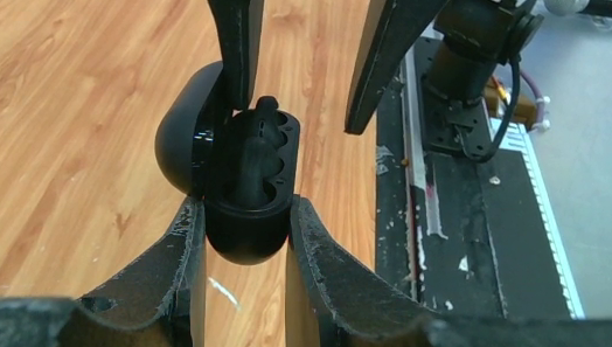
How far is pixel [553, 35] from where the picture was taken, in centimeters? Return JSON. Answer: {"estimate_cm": 71.9}
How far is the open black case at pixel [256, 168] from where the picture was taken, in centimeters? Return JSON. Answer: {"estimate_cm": 13.4}
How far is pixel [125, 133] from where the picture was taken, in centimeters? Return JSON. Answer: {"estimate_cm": 45.0}
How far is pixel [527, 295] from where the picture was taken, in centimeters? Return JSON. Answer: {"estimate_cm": 42.0}
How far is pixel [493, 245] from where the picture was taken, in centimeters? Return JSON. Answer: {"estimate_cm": 44.6}
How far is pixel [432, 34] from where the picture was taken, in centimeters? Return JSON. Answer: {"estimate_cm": 65.9}
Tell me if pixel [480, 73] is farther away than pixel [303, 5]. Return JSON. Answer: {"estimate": false}
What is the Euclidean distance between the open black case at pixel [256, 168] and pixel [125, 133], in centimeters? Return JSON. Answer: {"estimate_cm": 35.3}
